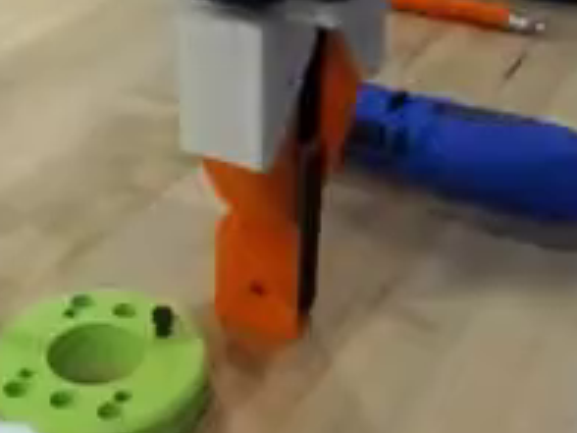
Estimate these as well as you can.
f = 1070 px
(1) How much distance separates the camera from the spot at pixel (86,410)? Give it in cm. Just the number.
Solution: 38.6
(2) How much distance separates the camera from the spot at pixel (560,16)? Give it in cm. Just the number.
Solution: 76.7
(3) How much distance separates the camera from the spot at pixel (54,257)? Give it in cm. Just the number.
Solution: 50.2
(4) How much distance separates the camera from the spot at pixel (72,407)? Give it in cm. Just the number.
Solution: 38.7
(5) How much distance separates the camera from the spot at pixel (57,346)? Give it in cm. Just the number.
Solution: 42.0
